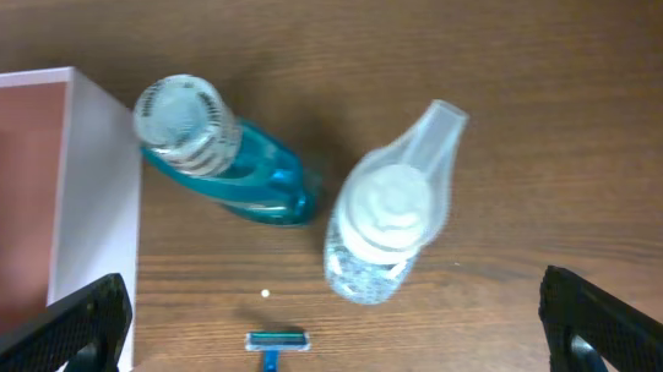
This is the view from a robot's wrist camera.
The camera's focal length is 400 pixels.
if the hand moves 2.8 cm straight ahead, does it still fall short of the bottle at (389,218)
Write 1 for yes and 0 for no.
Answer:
1
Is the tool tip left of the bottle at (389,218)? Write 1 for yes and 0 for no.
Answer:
1
